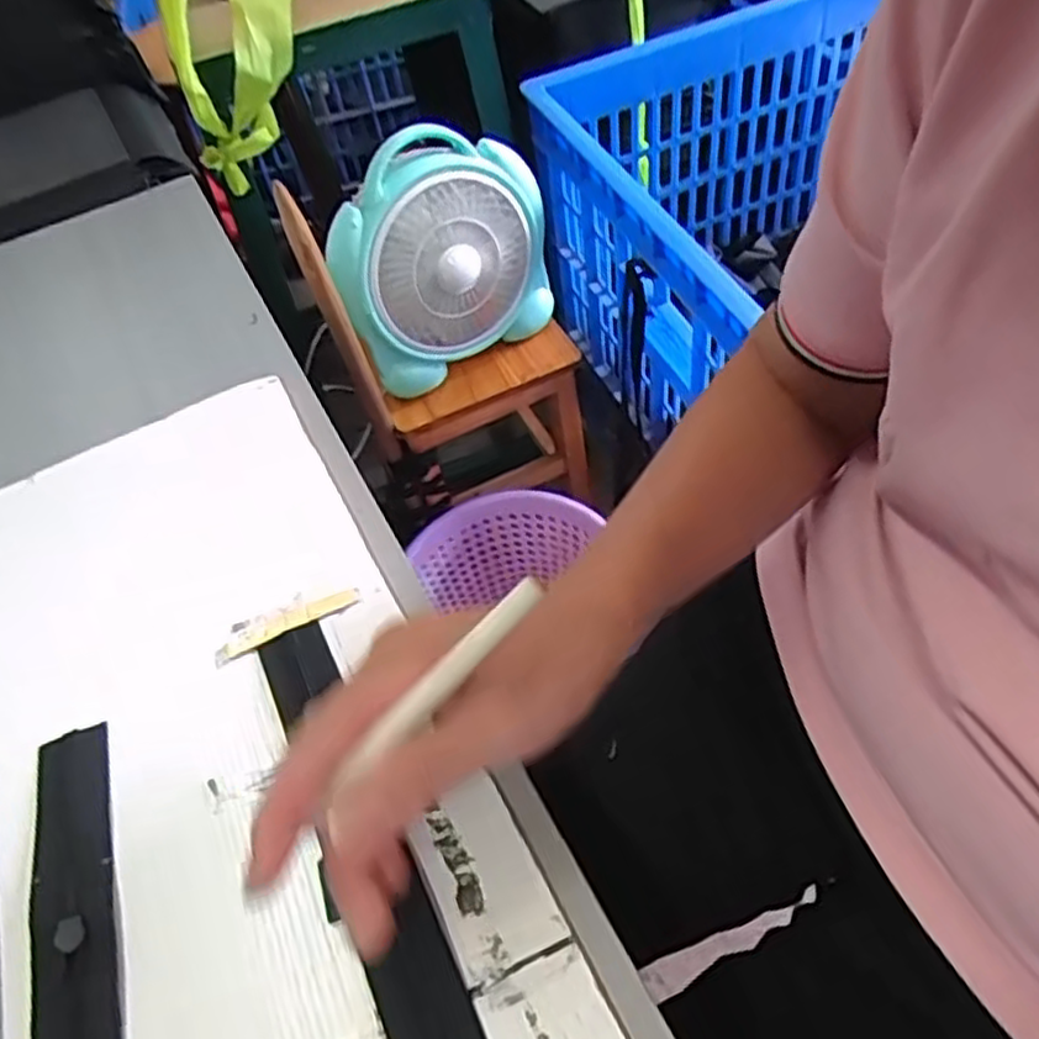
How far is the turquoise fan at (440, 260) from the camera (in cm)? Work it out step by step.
Edge pixels: (409, 125), (518, 342)
Real span: about 25.3 cm
Span in pixels = sqrt((518 - 409)^2 + (342 - 125)^2) = 243 px
Focal length: about 850 px
Depth = focal length * real span / span in pixels = 850 * 25.3 / 243 = 88.5 cm
